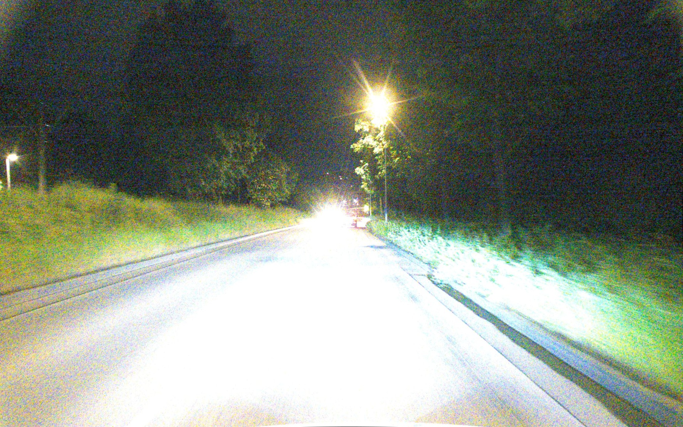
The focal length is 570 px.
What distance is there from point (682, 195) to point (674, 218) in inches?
62.6

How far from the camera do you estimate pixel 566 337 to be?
20.8ft

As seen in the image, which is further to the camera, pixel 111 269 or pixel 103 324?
pixel 111 269

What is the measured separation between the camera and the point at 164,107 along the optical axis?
3113 centimetres

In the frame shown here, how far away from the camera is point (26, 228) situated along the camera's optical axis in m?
13.5

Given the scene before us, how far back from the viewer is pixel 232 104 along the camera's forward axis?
36.0m

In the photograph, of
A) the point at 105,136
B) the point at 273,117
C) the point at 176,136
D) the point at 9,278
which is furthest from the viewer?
the point at 105,136

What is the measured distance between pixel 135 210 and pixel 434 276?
1408 centimetres

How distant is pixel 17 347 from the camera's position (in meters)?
6.41

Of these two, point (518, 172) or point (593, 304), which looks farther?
point (518, 172)

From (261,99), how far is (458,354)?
3266 cm

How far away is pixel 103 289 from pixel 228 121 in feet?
75.7

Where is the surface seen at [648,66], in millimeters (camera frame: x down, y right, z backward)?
(-4260, 9357, -17814)

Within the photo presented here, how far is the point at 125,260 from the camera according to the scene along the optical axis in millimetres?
14511

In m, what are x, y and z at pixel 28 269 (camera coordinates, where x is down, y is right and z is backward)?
(0.99, -5.50, -9.94)

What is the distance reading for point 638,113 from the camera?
16.7 m

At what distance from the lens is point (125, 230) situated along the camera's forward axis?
15680 mm

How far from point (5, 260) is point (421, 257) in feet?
35.6

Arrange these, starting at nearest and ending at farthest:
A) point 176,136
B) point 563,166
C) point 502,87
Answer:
point 502,87
point 563,166
point 176,136

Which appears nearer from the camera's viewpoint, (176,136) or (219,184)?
(176,136)

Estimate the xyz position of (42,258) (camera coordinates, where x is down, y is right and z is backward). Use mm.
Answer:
(854, -5669, -10698)

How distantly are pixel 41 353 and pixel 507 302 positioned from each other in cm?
618

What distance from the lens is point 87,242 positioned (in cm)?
1286
